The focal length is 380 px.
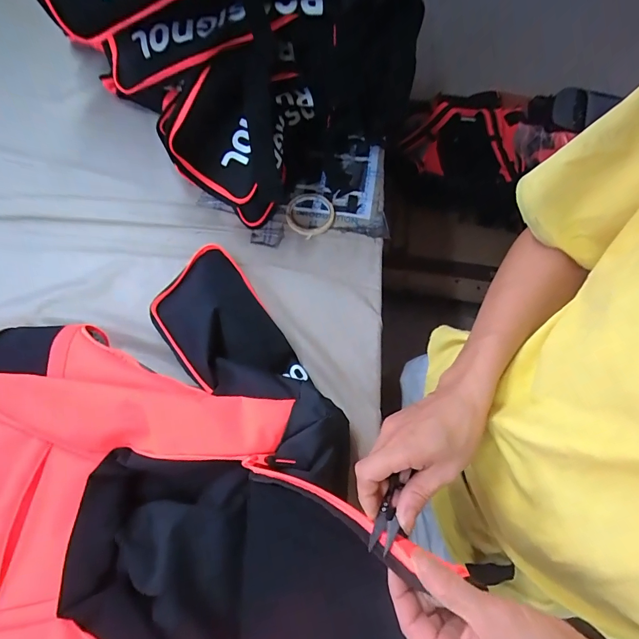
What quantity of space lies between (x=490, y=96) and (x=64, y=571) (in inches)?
80.94

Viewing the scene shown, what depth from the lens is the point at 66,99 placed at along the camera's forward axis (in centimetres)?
86.9

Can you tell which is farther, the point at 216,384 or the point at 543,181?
the point at 216,384

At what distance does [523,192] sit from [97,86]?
91.9 centimetres

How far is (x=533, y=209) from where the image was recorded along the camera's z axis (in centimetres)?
38.2

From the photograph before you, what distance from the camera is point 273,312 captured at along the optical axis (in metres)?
0.647

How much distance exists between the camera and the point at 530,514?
346mm

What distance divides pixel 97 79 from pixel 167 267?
1.655 feet

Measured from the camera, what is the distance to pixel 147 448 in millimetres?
466

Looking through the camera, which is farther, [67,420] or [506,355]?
[67,420]

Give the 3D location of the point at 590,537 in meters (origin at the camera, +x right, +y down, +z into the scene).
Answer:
(0.203, 0.163, 0.284)

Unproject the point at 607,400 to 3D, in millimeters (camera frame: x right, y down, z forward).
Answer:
(197, 55, 260)

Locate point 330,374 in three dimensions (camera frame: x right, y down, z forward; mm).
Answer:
(18, 90, 617)

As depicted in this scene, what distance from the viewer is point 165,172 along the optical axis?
0.745 m

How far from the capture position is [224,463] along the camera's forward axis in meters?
0.435

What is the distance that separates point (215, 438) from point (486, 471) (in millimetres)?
299

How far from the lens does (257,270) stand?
67.5 centimetres

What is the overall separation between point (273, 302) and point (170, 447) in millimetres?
292

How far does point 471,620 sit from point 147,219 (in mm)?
743

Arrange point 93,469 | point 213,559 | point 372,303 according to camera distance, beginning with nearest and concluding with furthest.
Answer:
point 213,559 < point 93,469 < point 372,303

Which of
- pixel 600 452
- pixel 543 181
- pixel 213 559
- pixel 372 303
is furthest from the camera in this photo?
pixel 372 303

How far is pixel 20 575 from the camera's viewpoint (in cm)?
44.9
